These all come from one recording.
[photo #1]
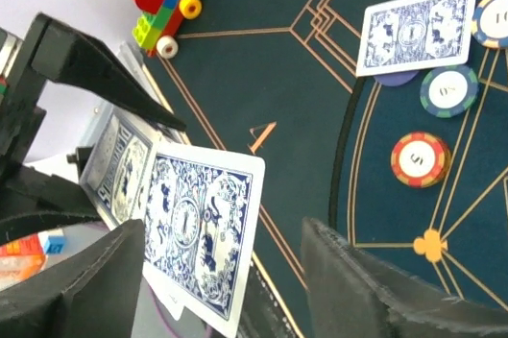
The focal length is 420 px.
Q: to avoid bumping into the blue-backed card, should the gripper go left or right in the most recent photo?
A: Right
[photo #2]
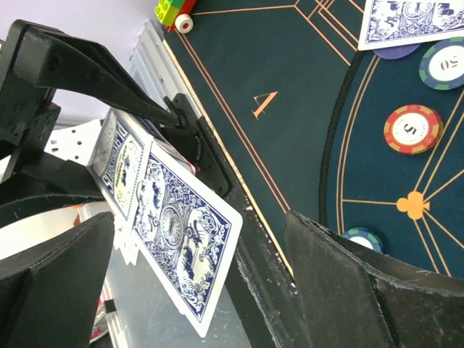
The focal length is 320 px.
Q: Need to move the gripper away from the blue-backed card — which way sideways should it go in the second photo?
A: Left
